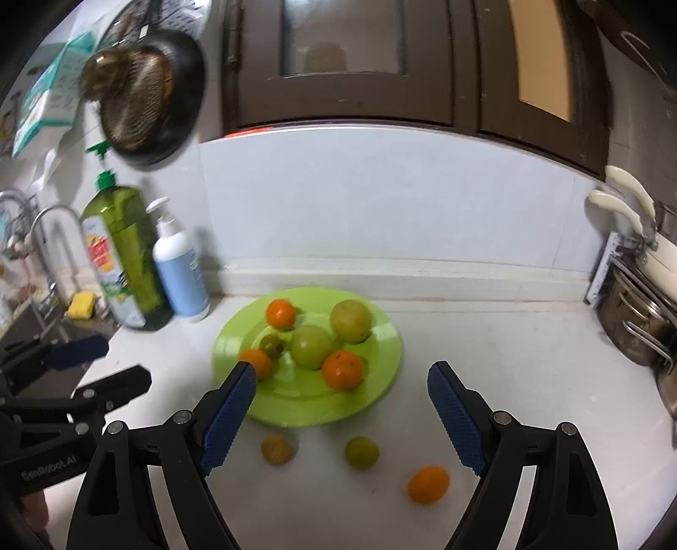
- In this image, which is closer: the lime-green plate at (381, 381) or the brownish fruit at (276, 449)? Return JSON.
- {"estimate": "brownish fruit"}
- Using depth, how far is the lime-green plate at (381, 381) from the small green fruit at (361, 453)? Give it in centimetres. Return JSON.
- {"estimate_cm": 8.3}
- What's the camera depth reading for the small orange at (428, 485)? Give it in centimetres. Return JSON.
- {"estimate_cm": 15.0}
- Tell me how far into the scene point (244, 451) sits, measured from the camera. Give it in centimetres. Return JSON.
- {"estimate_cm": 19.6}
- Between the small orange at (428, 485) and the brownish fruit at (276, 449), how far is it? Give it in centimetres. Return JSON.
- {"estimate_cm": 12.6}
